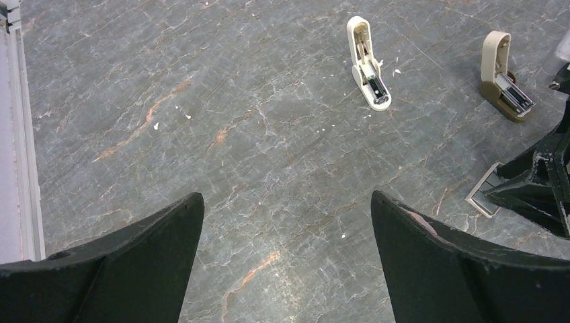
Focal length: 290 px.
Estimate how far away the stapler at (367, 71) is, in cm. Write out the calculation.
True size: about 11.2 cm
Edges: (351, 18), (379, 110)
Size in pixels = sqrt((379 - 351)^2 + (110 - 18)^2) = 96 px
Depth = focal length * true size / size in pixels = 290 * 11.2 / 96 = 33.8 cm
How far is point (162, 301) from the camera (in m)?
0.100
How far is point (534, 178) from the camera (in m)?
0.230
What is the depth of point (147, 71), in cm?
42.4
